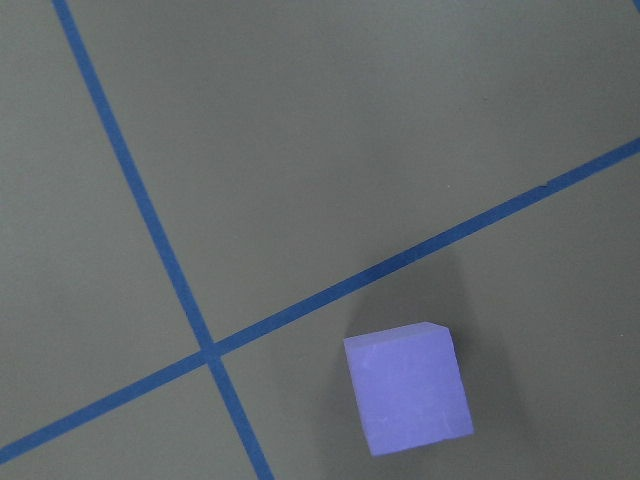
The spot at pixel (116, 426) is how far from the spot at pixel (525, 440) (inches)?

Around 10.1 inches.

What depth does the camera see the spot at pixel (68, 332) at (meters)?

The depth is 0.293 meters.

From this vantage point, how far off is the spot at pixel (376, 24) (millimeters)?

Roughly 317 millimeters.

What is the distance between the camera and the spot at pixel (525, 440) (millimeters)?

I'd estimate 294 millimeters.

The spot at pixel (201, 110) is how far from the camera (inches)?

12.1 inches from the camera.

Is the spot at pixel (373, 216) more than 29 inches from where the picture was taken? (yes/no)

No.

